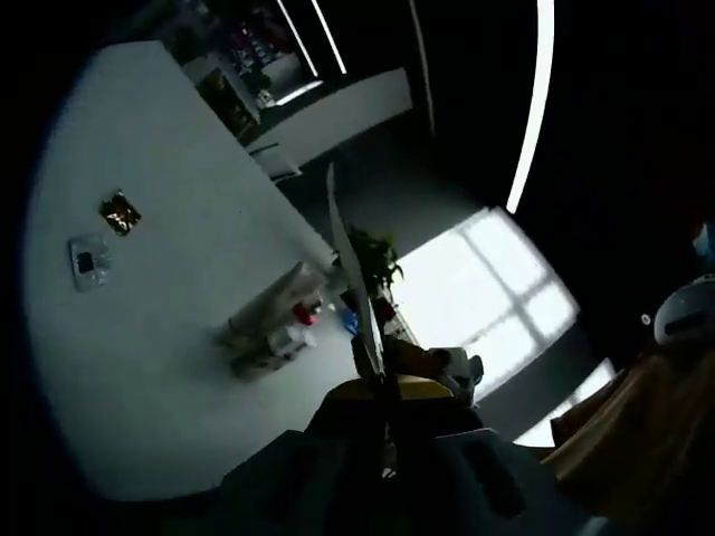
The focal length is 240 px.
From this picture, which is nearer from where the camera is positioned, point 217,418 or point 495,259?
point 217,418

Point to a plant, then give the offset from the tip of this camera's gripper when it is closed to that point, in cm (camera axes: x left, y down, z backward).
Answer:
(378, 262), offset (1.1, -10.1, -96.1)

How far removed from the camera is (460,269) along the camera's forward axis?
8.001ft

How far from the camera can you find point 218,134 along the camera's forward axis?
0.62 m

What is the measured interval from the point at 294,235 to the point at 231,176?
42.2 cm

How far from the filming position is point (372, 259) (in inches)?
42.53

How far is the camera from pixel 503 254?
94.41 inches

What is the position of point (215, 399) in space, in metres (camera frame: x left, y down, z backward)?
(0.203, 0.153, -0.206)

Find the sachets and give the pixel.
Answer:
(87, 260)

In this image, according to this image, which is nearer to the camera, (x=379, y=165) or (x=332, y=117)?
(x=332, y=117)

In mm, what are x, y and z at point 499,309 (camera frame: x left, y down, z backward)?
(-1227, 371, -2214)

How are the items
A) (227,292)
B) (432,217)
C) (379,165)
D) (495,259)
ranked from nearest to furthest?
(227,292)
(495,259)
(432,217)
(379,165)

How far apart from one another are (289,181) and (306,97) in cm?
136.0

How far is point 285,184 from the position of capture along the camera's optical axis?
10.474 ft

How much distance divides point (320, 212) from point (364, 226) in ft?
2.15

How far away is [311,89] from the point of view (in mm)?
2199

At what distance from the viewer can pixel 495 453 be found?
0.05 m

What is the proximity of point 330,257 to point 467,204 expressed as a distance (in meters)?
1.92

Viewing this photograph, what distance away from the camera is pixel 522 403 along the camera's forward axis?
1818 mm
